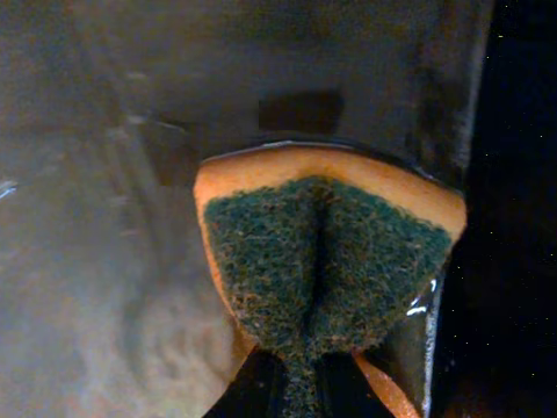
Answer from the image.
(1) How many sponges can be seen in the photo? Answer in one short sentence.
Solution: There is one sponge in the photo.
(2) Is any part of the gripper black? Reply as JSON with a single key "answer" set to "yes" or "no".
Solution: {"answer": "yes"}
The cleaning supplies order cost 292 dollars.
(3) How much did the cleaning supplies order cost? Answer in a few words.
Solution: 292 dollars
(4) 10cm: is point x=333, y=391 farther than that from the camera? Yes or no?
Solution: no
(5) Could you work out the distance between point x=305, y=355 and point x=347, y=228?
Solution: Around 2.8cm.
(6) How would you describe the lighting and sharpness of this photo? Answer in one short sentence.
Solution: The photo is dimly lit, with a soft and grainy look.
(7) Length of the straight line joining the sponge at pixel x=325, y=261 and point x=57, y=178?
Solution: The distance is about 6.5cm.
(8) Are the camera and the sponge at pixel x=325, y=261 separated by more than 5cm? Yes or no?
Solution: yes
